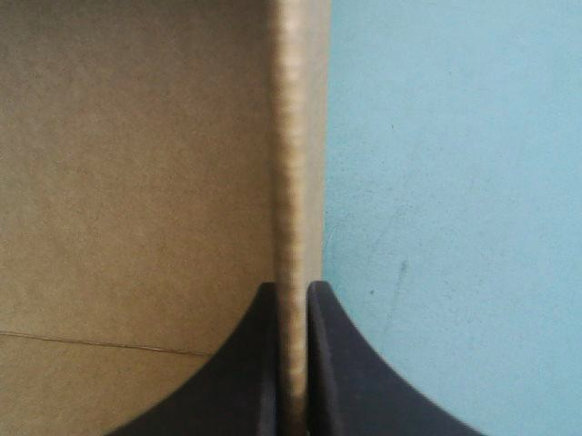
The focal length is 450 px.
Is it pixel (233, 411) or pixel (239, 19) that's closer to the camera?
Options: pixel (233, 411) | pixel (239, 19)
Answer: pixel (233, 411)
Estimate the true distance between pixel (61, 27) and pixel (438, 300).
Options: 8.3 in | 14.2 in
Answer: 14.2 in
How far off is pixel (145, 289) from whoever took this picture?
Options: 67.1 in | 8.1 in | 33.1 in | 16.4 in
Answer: 8.1 in
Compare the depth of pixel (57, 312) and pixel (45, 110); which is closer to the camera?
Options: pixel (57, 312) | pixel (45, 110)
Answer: pixel (45, 110)
